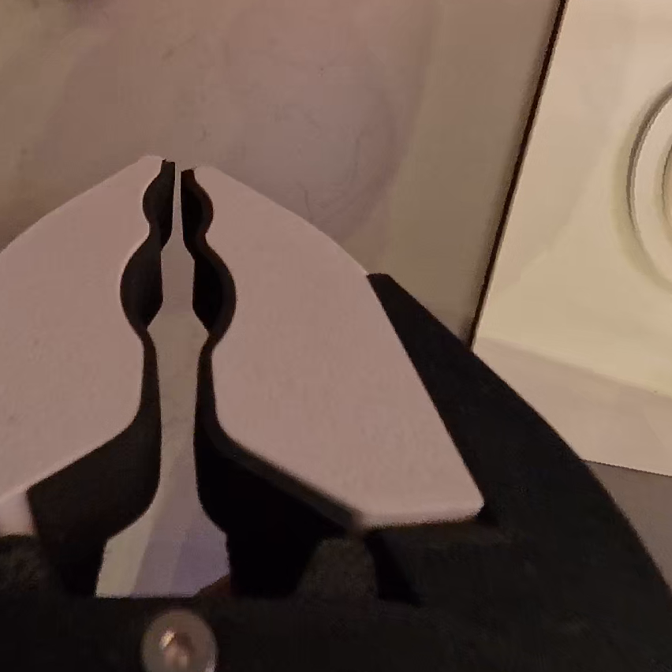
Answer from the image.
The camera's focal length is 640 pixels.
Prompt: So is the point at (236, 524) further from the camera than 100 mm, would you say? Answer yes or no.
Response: No

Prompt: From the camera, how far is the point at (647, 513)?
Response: 310 mm

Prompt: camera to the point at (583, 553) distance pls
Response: 74 mm

